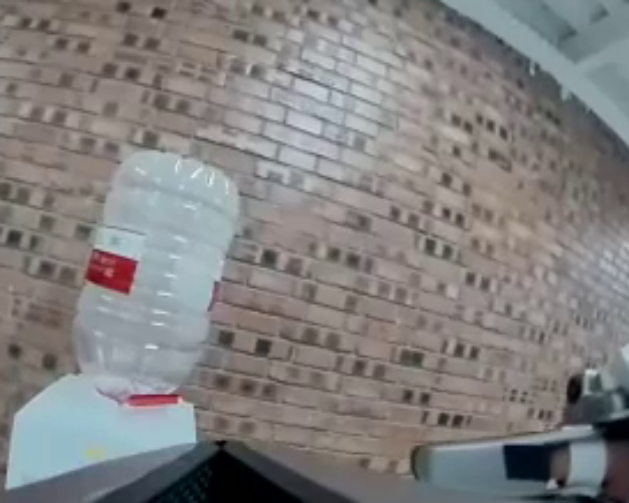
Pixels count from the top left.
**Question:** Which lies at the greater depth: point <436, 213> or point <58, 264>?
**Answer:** point <436, 213>

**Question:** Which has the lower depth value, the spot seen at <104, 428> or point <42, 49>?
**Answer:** the spot seen at <104, 428>

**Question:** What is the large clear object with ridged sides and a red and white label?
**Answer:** It is a large plastic water bottle turned upside down.

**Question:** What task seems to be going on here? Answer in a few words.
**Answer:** Possibly getting water from a dispenser.

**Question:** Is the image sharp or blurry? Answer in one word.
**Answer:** Blurry

